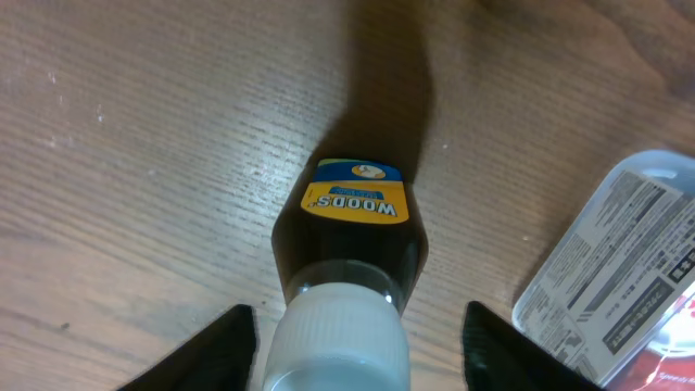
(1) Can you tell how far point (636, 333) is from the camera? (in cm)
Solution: 11.8 centimetres.
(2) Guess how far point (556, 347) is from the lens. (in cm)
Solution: 15.0 centimetres.
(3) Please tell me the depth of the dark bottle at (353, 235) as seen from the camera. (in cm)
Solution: 9.8 centimetres.
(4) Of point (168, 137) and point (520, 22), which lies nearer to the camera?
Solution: Point (520, 22).
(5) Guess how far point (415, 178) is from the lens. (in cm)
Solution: 16.7 centimetres.
